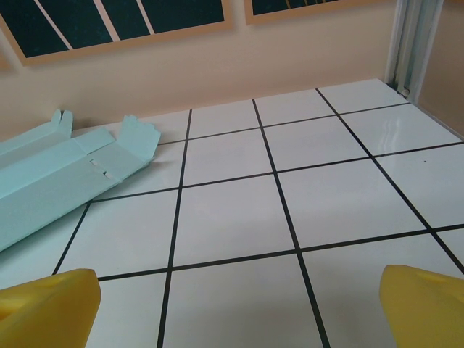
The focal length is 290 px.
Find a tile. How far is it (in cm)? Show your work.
Location: (250, 304)
Edge pixels: (168, 302), (309, 301)
Size in pixels = √((309 - 168)² + (302 - 301)²) = 141 px
Physical size ≈ 9.6 cm
Distance = focal length · physical size / size in pixels = 290 · 9.6 / 141 = 19.7 cm
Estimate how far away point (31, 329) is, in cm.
6.5
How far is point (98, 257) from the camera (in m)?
0.24
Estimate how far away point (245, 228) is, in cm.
24.4
